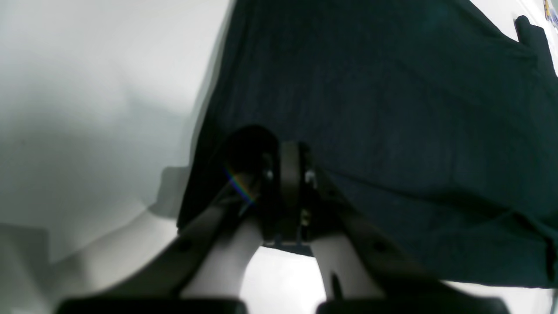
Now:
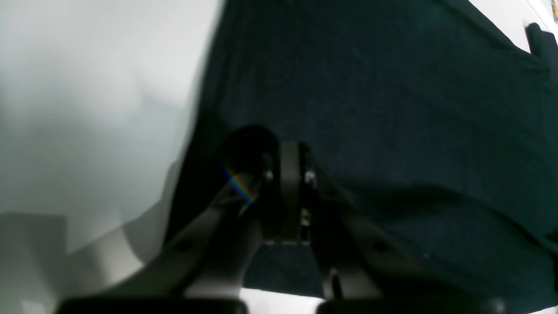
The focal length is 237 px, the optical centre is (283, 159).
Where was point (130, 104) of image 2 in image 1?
[156, 47]
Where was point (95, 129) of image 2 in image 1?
[123, 66]
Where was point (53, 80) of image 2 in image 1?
[88, 19]
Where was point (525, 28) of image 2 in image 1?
[514, 20]
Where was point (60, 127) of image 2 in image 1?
[92, 61]
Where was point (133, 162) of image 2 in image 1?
[157, 99]
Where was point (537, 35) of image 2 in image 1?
[525, 27]
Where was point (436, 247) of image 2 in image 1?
[431, 205]
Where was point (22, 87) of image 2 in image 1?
[60, 22]
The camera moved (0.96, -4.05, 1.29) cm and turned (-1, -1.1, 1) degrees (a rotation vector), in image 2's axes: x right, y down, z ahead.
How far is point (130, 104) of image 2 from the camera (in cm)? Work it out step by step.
In image 1: (156, 47)
Lens distortion: small
Corrected for the turn = (156, 47) rotated by (1, 1.1, -1) degrees = (159, 45)
Disparity in y = 45 - 104 = -59 px
Pixels from centre = 45 - 159 = -114 px
Depth = (focal length * move down - pixels from centre * move ahead) / disparity = (237 * (-4.05) - (-114) * 1.29) / (-59) = (-959.85 - (-147.06)) / (-59) = -812.79 / (-59) = 13.8 cm
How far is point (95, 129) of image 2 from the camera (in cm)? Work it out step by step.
In image 1: (123, 66)
Lens distortion: small
Corrected for the turn = (123, 66) rotated by (1, 1.1, -1) degrees = (127, 65)
Disparity in y = 65 - 129 = -64 px
Pixels from centre = 65 - 159 = -94 px
Depth = (focal length * move down - pixels from centre * move ahead) / disparity = (237 * (-4.05) - (-94) * 1.29) / (-64) = (-959.85 - (-121.26)) / (-64) = -838.59 / (-64) = 13.1 cm
